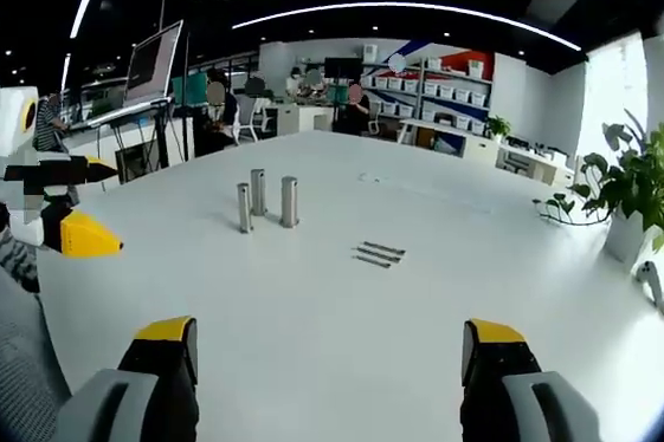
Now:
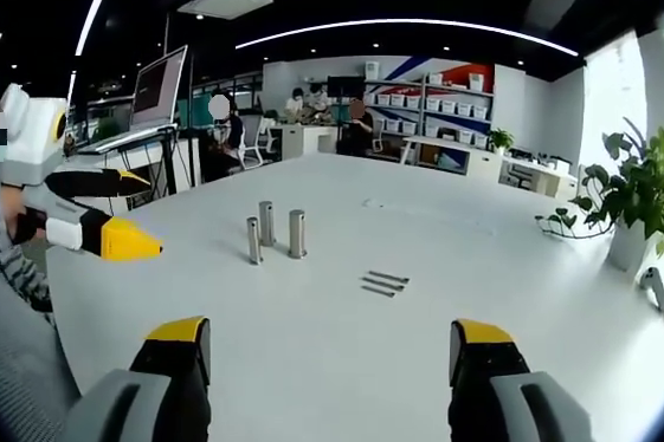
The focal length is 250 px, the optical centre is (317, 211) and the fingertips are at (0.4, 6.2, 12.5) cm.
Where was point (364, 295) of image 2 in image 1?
[357, 266]
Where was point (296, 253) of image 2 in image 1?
[288, 222]
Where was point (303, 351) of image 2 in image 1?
[294, 323]
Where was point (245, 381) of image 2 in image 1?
[234, 356]
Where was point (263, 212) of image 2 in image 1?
[255, 180]
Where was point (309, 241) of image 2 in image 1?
[301, 210]
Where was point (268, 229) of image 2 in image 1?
[259, 199]
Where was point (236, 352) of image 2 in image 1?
[224, 325]
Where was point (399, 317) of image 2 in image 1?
[394, 291]
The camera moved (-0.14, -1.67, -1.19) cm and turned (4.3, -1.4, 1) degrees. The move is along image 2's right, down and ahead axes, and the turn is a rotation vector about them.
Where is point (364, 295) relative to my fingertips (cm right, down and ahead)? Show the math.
In image 1: (357, 266)
Lens distortion: small
Without the rotation = (357, 266) rotated by (-4.3, 1.4, -1) degrees = (365, 286)
Parallax in y = 286 - 295 = -9 px, too small to triangulate
Depth by eye ~ 26.8 cm
Right of the camera ~ 5.2 cm
Down from the camera ~ 9.6 cm
Offset = (right, down, depth) - fingertips = (5.2, 9.6, 26.8) - (0.4, 6.2, 12.5) = (4.8, 3.4, 14.3) cm
Is that point where the fingertips would close? no
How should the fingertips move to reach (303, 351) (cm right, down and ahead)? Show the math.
In image 1: (294, 323)
Lens distortion: too large to triangulate
Depth by eye ~ 19.3 cm
Right of the camera ~ -1.2 cm
Down from the camera ~ 12.3 cm
Offset = (right, down, depth) - fingertips = (-1.2, 12.3, 19.3) - (0.4, 6.2, 12.5) = (-1.6, 6.1, 6.8) cm
Is that point where the fingertips would close? no
